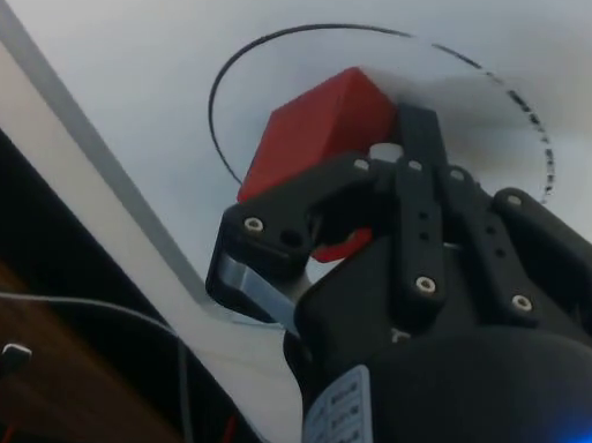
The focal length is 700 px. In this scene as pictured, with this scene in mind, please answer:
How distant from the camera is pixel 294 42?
264mm

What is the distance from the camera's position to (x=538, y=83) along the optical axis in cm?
24.7

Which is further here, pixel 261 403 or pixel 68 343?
pixel 68 343

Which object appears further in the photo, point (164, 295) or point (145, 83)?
point (164, 295)

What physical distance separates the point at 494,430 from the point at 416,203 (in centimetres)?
7.8

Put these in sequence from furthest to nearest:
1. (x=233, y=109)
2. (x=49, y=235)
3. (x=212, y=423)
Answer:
(x=212, y=423) > (x=49, y=235) > (x=233, y=109)

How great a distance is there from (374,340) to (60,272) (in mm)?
632

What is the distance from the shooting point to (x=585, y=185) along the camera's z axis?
0.282 m

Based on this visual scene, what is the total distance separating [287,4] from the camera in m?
0.250

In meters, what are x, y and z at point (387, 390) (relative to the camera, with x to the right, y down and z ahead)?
(0.015, 0.027, 0.112)

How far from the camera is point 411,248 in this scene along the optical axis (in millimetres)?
151

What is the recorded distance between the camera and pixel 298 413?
0.665 metres

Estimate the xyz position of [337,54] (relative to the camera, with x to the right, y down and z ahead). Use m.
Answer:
(0.016, -0.062, 0.263)

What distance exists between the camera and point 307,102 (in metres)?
0.274

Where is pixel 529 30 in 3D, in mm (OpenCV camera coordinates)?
(76, -63, 230)

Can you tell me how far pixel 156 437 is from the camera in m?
1.031

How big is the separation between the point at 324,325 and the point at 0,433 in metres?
1.306

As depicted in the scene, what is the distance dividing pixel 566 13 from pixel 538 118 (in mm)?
48

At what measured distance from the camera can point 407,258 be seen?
0.147 meters

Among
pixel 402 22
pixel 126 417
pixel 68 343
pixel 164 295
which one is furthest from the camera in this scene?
pixel 126 417

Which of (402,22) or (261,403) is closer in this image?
(402,22)

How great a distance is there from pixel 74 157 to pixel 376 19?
0.687ft

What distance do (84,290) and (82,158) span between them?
1.223ft
